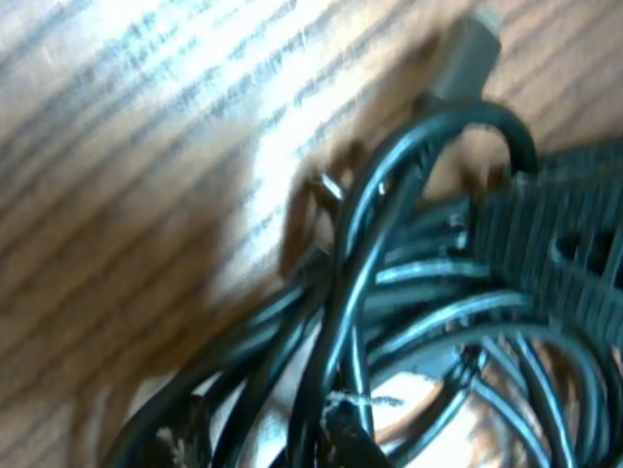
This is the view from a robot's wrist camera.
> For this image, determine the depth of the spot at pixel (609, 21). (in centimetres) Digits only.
12.8
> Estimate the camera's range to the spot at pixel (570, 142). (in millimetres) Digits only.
130
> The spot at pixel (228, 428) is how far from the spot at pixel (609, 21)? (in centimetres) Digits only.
12.9
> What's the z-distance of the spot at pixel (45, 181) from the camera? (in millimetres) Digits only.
93
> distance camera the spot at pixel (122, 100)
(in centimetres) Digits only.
9.6
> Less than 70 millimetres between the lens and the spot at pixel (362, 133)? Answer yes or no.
no
